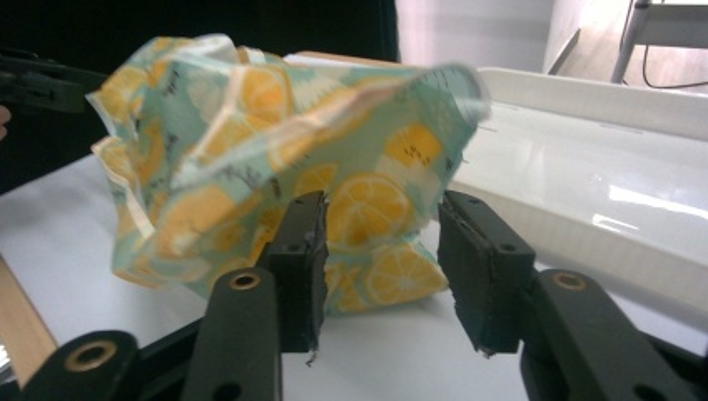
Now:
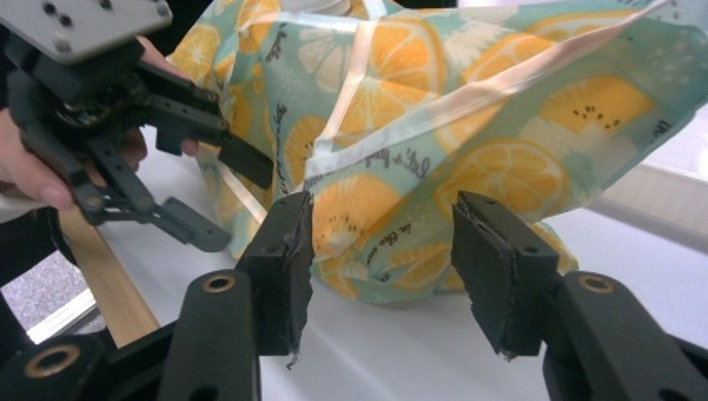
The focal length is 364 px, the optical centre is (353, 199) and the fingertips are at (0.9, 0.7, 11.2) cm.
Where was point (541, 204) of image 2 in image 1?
[391, 228]
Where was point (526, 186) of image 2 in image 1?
[379, 212]
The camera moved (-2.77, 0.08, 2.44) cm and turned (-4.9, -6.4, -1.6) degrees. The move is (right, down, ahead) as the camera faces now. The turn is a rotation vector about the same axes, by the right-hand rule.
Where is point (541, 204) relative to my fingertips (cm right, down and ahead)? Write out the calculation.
Same point in image 1: (391, 228)
Lens distortion: small
Corrected for the turn = (391, 228) rotated by (4.9, 6.4, 1.6) degrees = (432, 199)
Parallax in x = 432 - 541 = -109 px
Pixels from centre = 432 - 353 = 79 px
Depth = (focal length × move right - pixels from centre × move ahead) / parallax = (364 × (-2.77) - 79 × 2.44) / (-109) = (-1008.28 - 192.76) / (-109) = -1201.04 / (-109) = 11.0 cm
Right of the camera = (x - centre x) × depth / focal length = (541 - 353) × 11.0 / 364 = 5.7 cm
Down from the camera = (y - centre y) × depth / focal length = (204 - 199) × 11.0 / 364 = 0.2 cm
Offset = (right, down, depth) - fingertips = (5.7, 0.2, 11.0) - (0.9, 0.7, 11.2) = (4.8, -0.5, -0.2) cm
Between the fingers? maybe
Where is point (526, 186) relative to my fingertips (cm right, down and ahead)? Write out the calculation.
Same point in image 1: (379, 212)
Lens distortion: small
Corrected for the turn = (379, 212) rotated by (4.9, 6.4, 1.6) degrees = (420, 182)
Parallax in x = 420 - 526 = -106 px
Pixels from centre = 420 - 353 = 67 px
Depth = (focal length × move right - pixels from centre × move ahead) / parallax = (364 × (-2.77) - 67 × 2.44) / (-106) = (-1008.28 - 163.48) / (-106) = -1171.76 / (-106) = 11.1 cm
Right of the camera = (x - centre x) × depth / focal length = (526 - 353) × 11.1 / 364 = 5.3 cm
Down from the camera = (y - centre y) × depth / focal length = (186 - 199) × 11.1 / 364 = -0.4 cm
Offset = (right, down, depth) - fingertips = (5.3, -0.4, 11.1) - (0.9, 0.7, 11.2) = (4.4, -1.1, -0.1) cm
Between the fingers? maybe
